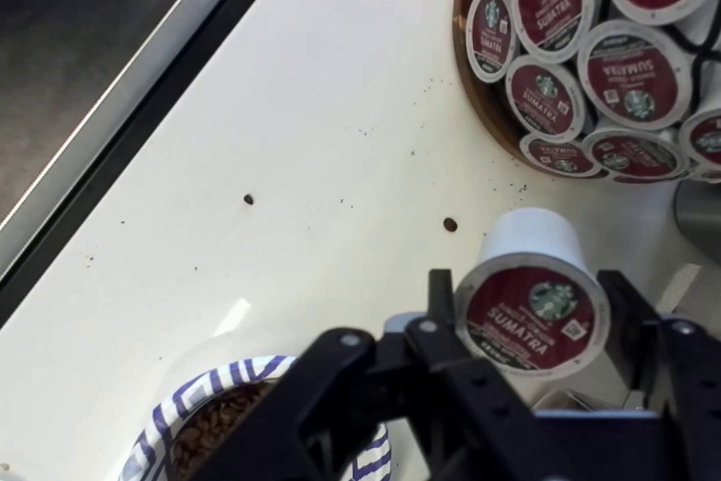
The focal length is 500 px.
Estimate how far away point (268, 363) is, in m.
0.283
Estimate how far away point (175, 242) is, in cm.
28.9
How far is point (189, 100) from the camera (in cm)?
28.2
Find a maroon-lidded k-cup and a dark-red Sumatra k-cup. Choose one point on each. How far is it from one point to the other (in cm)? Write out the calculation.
Maroon-lidded k-cup: at (556, 159), depth ≈ 30.5 cm
Dark-red Sumatra k-cup: at (544, 93), depth ≈ 25.0 cm
Offset in the image plane ≈ 3.0 cm
Depth offset = 30.5 − 25.0 = 5.5 cm
Total distance = √(offset in the image plane² + depth offset²) = √(3.0² + 5.5²) = 6.3 cm
